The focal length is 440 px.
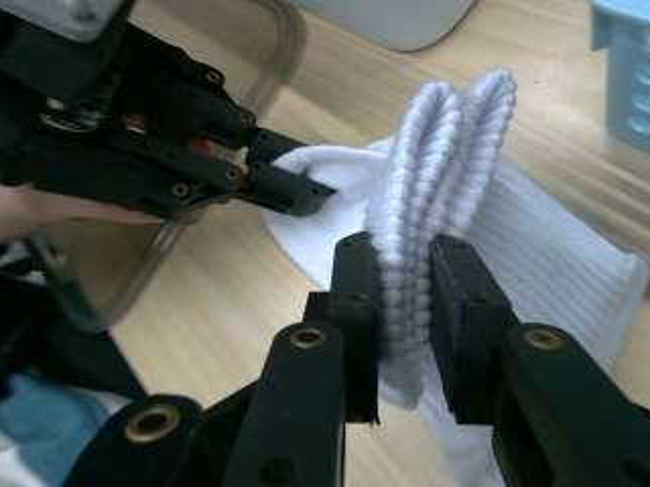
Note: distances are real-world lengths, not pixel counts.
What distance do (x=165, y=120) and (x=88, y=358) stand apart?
18.9cm

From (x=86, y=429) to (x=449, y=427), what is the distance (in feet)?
0.69

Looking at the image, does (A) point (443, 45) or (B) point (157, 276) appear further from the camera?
(B) point (157, 276)

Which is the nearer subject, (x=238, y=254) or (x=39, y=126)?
(x=39, y=126)

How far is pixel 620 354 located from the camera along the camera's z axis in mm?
145

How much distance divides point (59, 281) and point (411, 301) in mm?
281

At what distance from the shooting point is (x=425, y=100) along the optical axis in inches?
4.03

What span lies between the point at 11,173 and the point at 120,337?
13.5cm

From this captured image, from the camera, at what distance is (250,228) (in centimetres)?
24.2

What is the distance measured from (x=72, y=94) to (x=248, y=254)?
112 mm

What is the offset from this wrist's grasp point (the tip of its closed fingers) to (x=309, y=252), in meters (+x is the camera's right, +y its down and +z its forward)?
(-0.025, -0.002, 0.103)

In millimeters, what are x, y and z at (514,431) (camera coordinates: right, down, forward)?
(30, 30, 67)

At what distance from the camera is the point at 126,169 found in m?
0.17

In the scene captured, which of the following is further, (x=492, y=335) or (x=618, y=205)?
(x=618, y=205)

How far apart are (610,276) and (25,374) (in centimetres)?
34.7

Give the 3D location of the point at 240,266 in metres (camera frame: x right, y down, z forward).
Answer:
(-0.044, 0.012, 0.239)

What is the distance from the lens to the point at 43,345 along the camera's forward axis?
1.059 feet

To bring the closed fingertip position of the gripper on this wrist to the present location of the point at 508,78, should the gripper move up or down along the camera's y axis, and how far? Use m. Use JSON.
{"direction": "up", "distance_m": 0.054}

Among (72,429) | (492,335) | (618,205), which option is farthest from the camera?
(72,429)

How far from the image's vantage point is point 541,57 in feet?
0.60

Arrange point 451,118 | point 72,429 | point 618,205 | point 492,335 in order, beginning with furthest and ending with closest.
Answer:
point 72,429 → point 618,205 → point 451,118 → point 492,335

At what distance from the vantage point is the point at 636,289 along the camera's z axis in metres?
0.15

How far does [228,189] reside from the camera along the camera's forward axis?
18.0 centimetres

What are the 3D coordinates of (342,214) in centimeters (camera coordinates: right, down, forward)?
(0.8, -1.4, 20.6)

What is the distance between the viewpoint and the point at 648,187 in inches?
5.97

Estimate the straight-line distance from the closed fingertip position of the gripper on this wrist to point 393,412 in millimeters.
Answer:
94

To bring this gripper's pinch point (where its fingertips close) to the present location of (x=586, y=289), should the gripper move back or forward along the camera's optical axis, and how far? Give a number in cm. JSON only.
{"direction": "forward", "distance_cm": 4.2}
